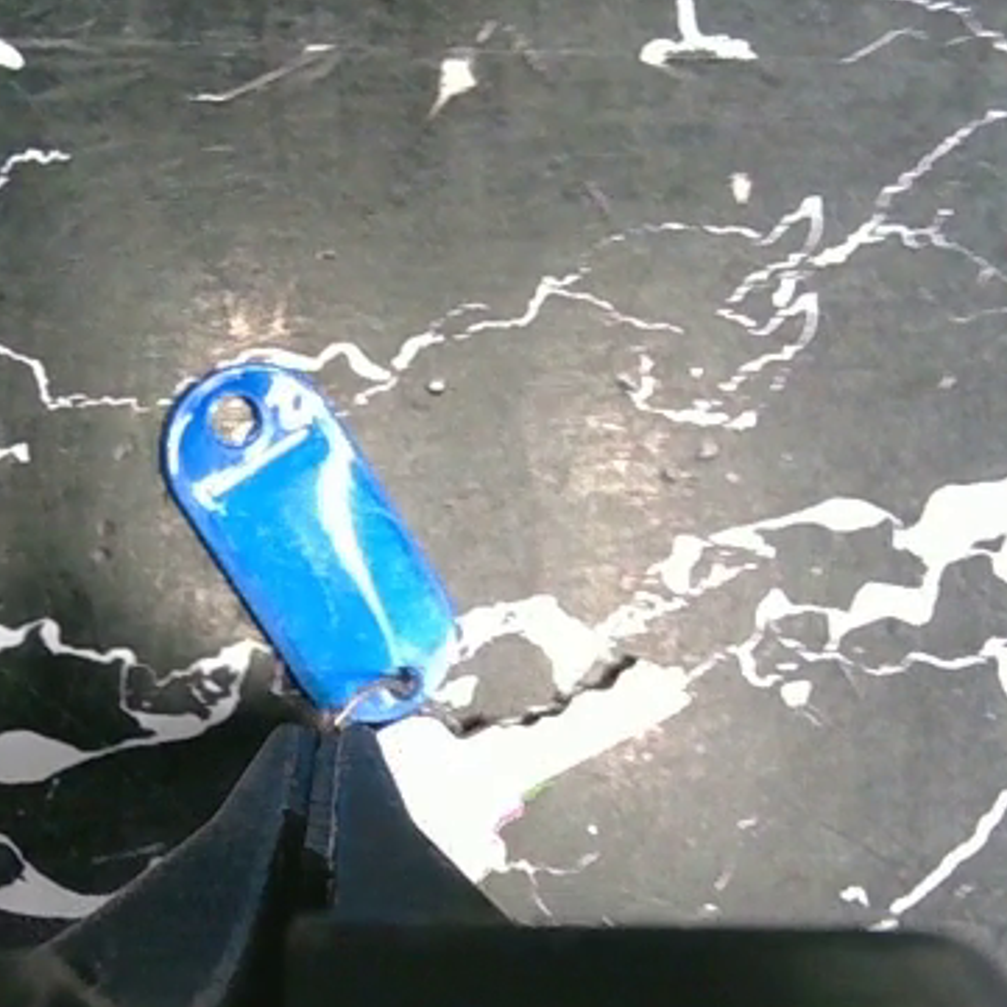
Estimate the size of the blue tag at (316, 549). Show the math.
Physical size ~ 4.8 cm
Edges: (204, 381), (418, 701)
Apparent size = sqrt((418 - 204)**2 + (701 - 381)**2) = 385 px
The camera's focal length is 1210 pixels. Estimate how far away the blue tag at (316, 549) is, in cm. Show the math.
Distance = focal length * physical size / apparent size = 1210 * 4.8 / 385 = 15.1 cm
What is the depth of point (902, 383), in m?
0.176
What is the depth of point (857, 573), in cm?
17.8
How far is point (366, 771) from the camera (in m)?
0.123
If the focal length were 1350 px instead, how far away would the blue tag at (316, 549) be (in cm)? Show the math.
Distance = focal length * physical size / apparent size = 1350 * 4.8 / 385 = 16.8 cm
